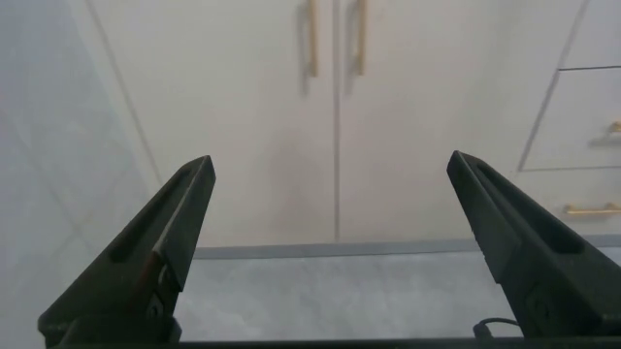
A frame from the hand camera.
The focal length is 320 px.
I need to know if the surface at <602, 208> is closer than 50 in to the camera. (Y/N)
Y
I need to know: is the surface at <91, 79> over 30 in from the camera? (Y/N)
N
What's the camera's distance to the surface at <455, 260>? Measure in inches.
About 33.0 in
I want to know how far the surface at <329, 215> is from the camera. Measure in inches.
About 28.7 in
What's the spatial distance between the surface at <451, 226> and the surface at <91, 79>? Measure in inches.
About 31.0 in
With the surface at <36, 31> as zero, what's the depth of the surface at <451, 226>? Measure in inches.
About 12.4 in
Guess how far the surface at <243, 79> is from the lens. Measure in inches.
About 21.4 in
